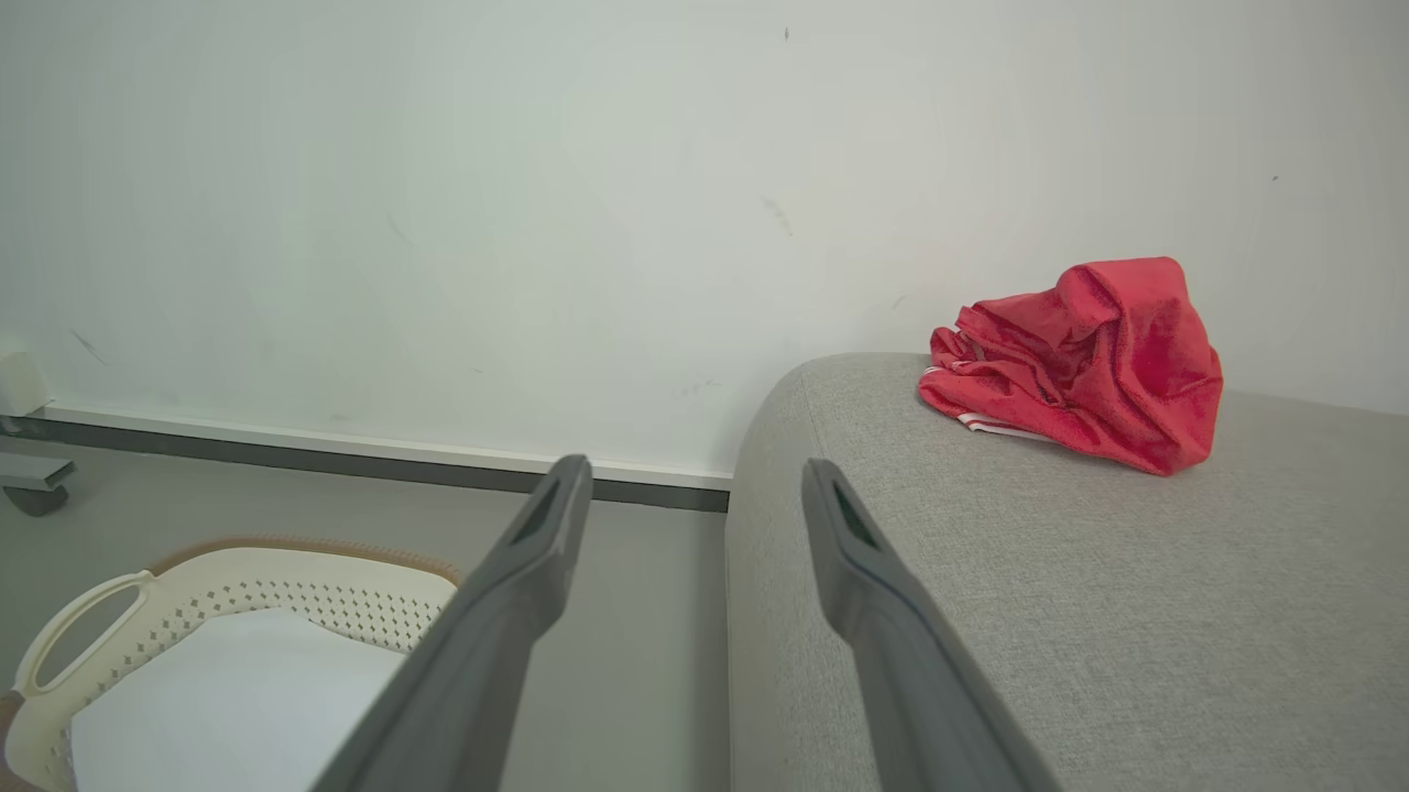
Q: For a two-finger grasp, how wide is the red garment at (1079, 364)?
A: 11.2 cm
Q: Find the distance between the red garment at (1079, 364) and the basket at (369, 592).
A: 62.1 cm
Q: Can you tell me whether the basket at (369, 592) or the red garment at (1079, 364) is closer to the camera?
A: the red garment
